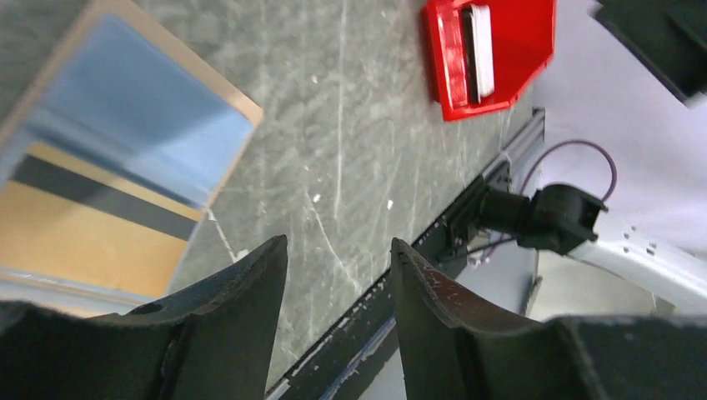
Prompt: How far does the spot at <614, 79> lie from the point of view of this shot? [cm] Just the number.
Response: 58.6

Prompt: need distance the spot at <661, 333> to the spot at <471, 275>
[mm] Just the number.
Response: 599

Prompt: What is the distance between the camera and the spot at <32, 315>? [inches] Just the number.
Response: 1.4

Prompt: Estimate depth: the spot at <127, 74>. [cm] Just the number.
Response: 18.4

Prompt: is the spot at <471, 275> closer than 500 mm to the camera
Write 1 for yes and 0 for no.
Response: 0

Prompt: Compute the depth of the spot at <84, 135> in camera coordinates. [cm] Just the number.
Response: 17.5

